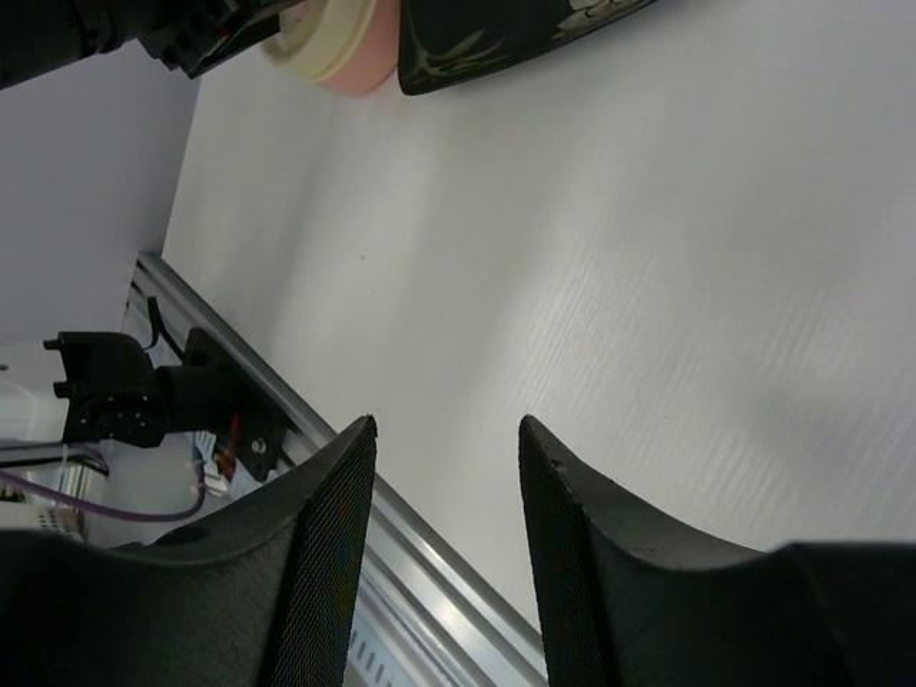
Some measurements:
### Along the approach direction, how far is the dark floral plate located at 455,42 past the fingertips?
Looks like 29.7 cm.

